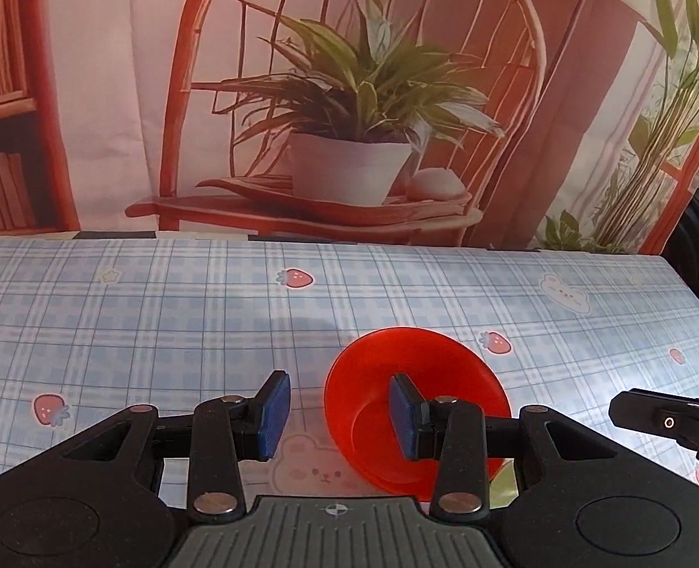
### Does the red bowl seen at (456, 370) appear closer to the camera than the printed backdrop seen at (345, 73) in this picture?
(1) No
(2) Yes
2

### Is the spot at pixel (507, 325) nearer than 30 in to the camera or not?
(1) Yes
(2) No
1

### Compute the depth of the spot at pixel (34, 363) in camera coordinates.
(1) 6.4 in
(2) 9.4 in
2

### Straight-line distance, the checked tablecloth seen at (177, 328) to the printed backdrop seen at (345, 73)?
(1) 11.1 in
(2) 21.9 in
1

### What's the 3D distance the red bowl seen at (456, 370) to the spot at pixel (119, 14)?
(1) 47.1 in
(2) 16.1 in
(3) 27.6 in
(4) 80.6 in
2

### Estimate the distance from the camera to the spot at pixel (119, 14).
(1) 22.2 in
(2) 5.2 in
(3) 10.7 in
3

